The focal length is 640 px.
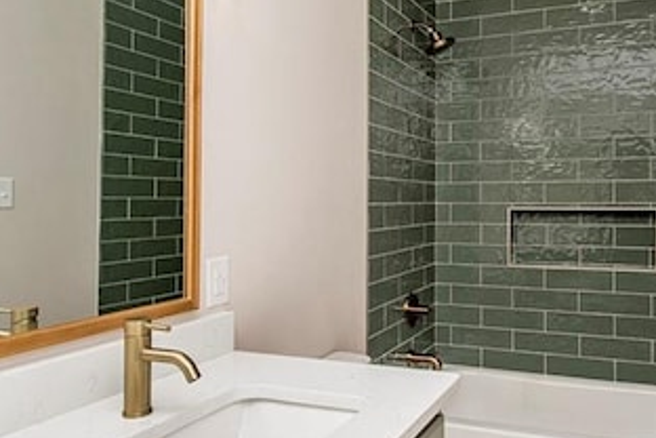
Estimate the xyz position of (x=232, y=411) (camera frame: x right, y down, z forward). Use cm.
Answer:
(-18, 38, 132)

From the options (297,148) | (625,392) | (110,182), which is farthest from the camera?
(625,392)

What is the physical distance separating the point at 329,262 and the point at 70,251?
1.03 meters

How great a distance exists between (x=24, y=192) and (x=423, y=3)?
7.70 ft

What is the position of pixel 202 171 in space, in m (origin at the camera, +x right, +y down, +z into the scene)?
(-0.30, -0.12, 1.62)

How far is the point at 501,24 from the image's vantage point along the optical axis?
3.11m

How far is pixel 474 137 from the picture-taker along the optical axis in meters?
3.19

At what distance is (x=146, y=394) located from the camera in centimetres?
121

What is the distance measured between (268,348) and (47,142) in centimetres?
88

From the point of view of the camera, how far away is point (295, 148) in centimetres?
201

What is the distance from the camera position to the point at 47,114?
1.28m

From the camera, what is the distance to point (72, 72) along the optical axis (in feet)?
4.35

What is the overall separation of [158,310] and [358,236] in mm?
1077

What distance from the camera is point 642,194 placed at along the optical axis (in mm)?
2822

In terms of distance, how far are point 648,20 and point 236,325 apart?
231 centimetres

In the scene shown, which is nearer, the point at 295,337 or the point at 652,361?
the point at 295,337

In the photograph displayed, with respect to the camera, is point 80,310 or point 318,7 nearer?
point 80,310

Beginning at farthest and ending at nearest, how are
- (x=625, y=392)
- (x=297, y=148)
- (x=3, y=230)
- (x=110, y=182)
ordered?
(x=625, y=392), (x=297, y=148), (x=110, y=182), (x=3, y=230)

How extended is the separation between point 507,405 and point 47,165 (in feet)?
8.01

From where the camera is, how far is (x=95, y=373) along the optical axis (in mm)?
1303

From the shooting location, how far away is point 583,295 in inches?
117

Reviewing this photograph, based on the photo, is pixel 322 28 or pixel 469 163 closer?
pixel 322 28

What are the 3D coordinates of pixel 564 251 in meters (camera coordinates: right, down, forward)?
(1.15, 0.16, 3.02)
